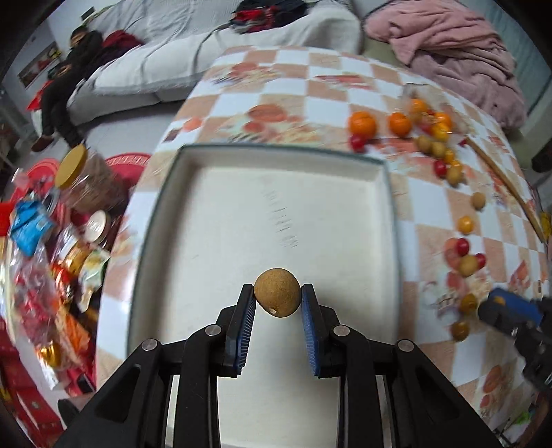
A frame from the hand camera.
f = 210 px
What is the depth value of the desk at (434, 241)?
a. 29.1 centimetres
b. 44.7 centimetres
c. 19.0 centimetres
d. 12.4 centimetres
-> c. 19.0 centimetres
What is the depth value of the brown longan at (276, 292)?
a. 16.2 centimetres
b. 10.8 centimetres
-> b. 10.8 centimetres
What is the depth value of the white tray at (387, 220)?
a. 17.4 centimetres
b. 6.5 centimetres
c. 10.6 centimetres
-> a. 17.4 centimetres
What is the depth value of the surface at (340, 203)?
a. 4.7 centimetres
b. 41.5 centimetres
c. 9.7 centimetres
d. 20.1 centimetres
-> d. 20.1 centimetres
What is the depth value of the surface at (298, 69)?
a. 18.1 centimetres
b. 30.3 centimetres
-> b. 30.3 centimetres
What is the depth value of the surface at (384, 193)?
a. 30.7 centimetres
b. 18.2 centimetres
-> b. 18.2 centimetres
